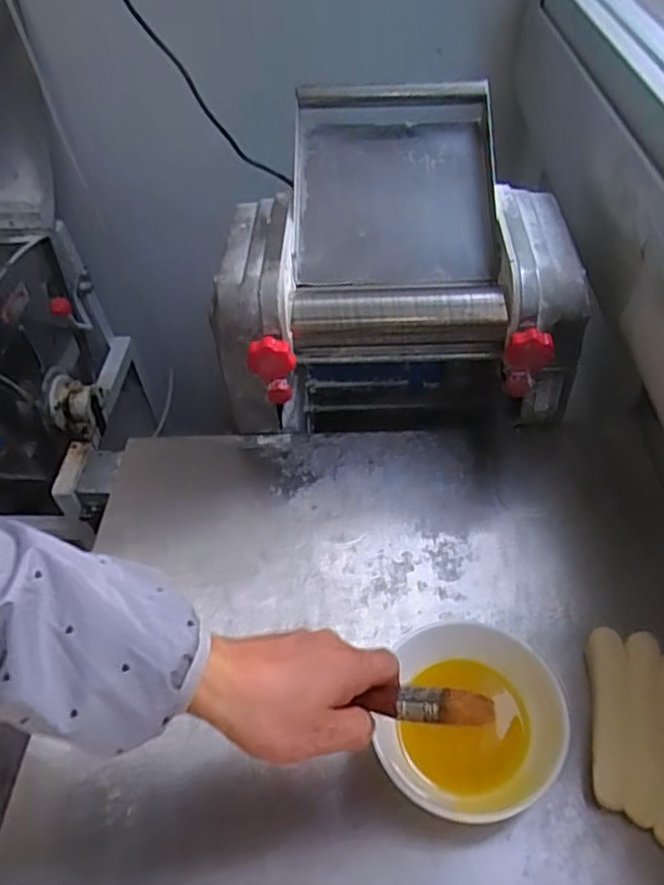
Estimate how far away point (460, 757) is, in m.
0.472
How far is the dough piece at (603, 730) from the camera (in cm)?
52.3
